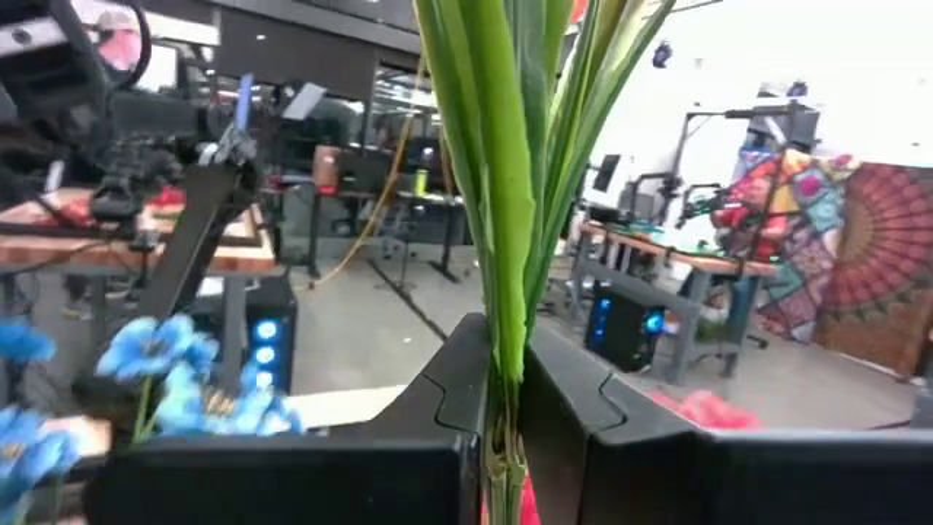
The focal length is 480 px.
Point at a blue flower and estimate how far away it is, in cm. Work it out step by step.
Position in the image: (150, 343)
Opposite edges: (107, 350), (189, 344)
Size in pixels = sqrt((189 - 107)**2 + (350 - 344)**2) = 82 px
Physical size ~ 3.3 cm
Distance = focal length * physical size / size in pixels = 480 * 3.3 / 82 = 19.3 cm
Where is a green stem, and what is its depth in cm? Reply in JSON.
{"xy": [147, 384], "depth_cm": 19.9}
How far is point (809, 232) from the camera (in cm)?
418.7
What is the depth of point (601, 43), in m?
0.090
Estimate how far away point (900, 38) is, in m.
3.938
